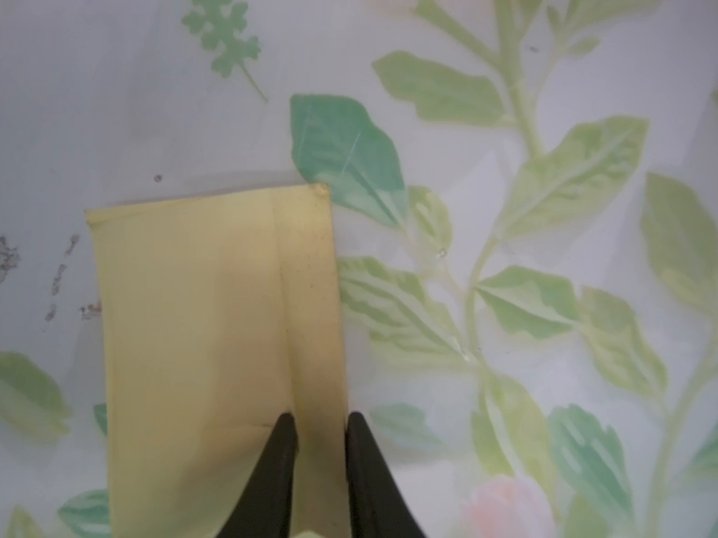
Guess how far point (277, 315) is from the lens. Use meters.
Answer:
0.103m
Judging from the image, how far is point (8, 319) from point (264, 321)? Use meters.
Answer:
0.091m
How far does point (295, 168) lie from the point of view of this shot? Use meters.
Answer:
0.103m
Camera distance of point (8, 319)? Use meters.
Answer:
0.093m
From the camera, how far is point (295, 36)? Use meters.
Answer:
0.100m
